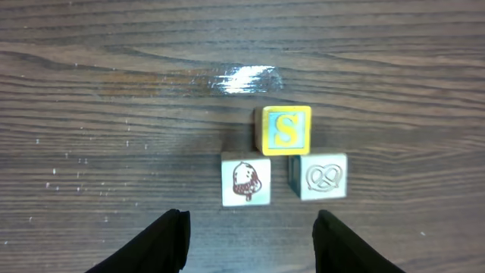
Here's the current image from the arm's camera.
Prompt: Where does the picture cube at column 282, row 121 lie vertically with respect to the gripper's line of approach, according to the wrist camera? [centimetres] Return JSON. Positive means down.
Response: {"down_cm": -1.5}

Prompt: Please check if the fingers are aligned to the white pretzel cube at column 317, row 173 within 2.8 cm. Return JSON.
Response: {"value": false}

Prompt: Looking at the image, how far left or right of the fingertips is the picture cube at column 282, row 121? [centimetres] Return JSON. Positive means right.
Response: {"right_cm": 2.4}

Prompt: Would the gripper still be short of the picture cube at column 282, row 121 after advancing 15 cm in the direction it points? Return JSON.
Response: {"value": false}

